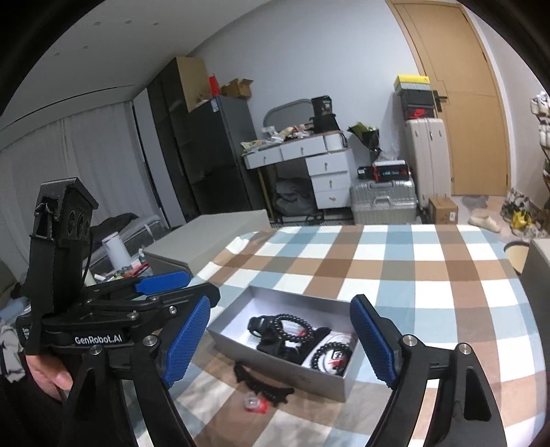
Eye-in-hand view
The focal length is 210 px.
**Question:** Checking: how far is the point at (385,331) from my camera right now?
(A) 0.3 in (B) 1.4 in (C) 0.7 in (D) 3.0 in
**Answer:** (D)

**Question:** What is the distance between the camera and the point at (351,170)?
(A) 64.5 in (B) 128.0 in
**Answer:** (A)

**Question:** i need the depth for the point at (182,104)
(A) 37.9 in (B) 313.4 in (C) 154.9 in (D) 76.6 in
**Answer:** (D)

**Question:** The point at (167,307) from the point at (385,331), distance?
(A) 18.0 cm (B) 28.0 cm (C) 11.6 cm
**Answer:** (C)

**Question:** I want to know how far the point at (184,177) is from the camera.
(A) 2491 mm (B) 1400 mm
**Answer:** (A)

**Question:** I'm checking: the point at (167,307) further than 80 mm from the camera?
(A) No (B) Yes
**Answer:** (B)

